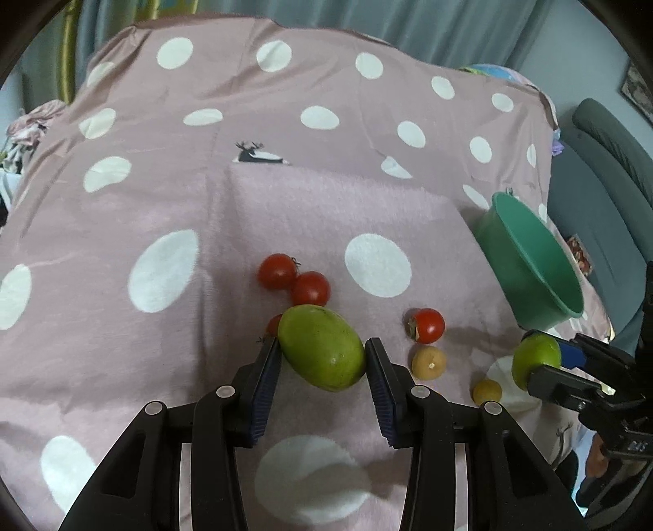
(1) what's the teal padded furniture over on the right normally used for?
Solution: it's normally used for sitting on.
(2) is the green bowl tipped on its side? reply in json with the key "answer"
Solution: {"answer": "yes"}
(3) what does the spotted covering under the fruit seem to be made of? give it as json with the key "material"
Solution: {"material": "fabric"}
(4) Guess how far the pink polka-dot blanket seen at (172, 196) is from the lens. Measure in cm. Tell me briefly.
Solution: Roughly 19.6 cm.
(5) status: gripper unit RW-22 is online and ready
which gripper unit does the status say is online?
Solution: the gripper unit online is RW-22.
